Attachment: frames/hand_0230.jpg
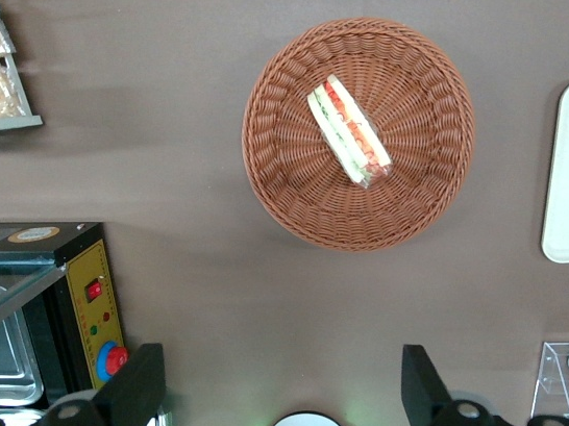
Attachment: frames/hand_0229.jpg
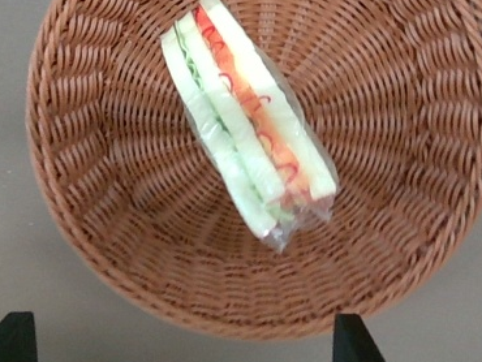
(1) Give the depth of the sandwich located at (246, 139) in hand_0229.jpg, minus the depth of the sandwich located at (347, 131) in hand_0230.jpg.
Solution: -21.2cm
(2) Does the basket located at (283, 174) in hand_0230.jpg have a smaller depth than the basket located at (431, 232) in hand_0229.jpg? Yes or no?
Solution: No
